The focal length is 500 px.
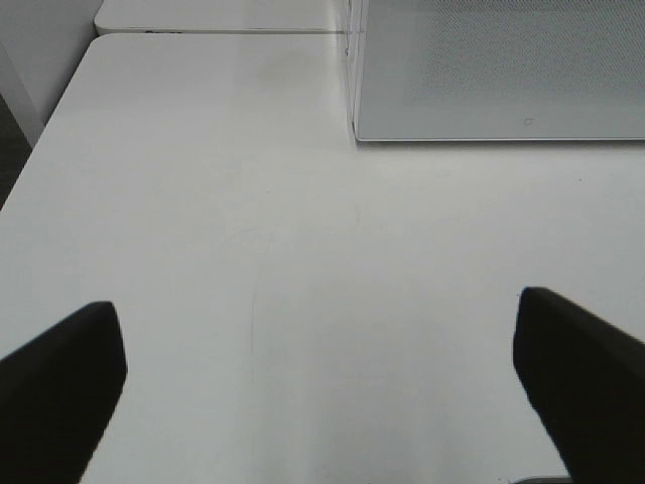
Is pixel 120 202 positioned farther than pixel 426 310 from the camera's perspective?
Yes

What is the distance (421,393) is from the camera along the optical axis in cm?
36.7

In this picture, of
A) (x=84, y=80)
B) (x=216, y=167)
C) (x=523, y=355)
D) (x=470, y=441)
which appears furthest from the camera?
(x=84, y=80)

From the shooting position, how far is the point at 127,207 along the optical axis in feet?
1.614

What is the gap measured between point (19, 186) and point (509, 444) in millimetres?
503

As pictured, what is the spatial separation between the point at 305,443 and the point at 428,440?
0.278ft

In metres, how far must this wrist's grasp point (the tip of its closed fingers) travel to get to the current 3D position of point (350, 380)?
0.269

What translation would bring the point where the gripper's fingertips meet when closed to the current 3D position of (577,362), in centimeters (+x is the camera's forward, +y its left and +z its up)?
(-2.4, -5.0, 0.4)

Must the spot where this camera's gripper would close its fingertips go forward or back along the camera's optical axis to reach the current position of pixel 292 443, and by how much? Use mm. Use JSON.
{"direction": "forward", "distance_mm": 223}

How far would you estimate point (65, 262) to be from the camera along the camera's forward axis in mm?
447

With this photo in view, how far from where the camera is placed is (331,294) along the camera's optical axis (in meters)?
0.423

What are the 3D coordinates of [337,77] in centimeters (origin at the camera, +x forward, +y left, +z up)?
(64.2, -2.1, 18.4)

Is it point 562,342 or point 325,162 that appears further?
point 325,162

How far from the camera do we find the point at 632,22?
17.63 inches

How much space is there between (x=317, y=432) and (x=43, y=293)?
0.849 feet

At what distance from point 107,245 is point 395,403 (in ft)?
0.950

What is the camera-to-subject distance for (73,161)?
1.759ft

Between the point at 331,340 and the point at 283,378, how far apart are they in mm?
48

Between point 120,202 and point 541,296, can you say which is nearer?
point 541,296

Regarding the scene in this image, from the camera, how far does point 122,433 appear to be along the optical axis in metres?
0.348

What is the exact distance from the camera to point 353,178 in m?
0.517

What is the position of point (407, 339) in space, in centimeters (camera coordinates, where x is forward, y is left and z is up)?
(39.6, -6.9, -9.5)

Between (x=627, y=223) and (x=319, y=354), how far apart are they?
321 mm

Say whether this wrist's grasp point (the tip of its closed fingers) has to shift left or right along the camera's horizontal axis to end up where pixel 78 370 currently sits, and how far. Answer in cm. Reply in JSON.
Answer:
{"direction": "left", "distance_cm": 4.9}

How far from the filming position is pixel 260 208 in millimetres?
491

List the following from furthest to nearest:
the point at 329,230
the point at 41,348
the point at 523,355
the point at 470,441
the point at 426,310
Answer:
1. the point at 329,230
2. the point at 426,310
3. the point at 470,441
4. the point at 523,355
5. the point at 41,348

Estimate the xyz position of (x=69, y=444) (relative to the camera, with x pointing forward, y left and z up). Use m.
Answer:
(0.098, 0.049, -0.044)
